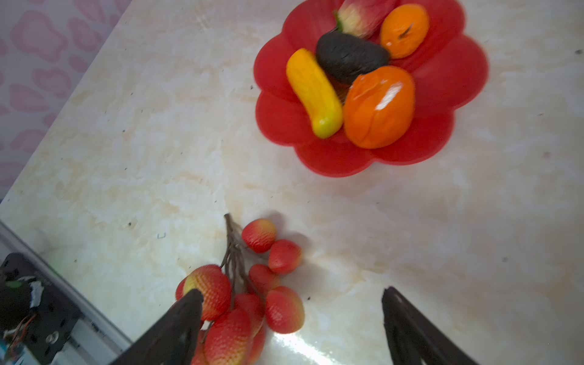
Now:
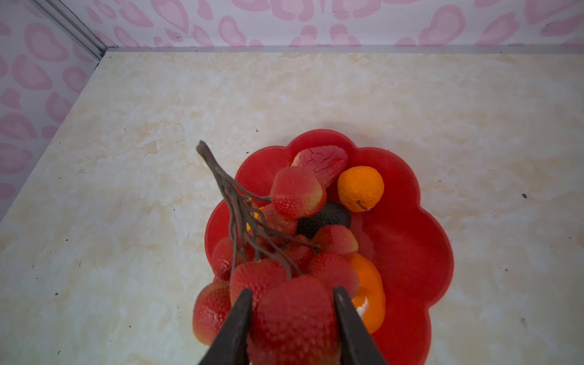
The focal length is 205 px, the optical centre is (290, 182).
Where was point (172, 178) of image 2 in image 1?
[222, 46]
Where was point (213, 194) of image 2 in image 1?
hidden
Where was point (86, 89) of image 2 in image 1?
out of view
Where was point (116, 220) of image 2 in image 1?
[172, 79]
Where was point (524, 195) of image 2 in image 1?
[578, 51]
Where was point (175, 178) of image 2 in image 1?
[225, 46]
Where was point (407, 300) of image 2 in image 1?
[434, 112]
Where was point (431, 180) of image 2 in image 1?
[476, 41]
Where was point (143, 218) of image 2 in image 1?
[195, 77]
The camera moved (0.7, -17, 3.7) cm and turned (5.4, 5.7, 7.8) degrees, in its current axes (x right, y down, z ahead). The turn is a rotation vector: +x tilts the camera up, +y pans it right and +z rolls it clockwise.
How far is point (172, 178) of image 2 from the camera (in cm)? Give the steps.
In image 1: (222, 46)
Lens distortion: small, but non-square pixels can throw off triangulation
Estimated depth ≈ 34.2 cm
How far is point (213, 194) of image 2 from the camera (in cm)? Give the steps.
In image 1: hidden, so can't triangulate
Estimated depth ≈ 31.7 cm
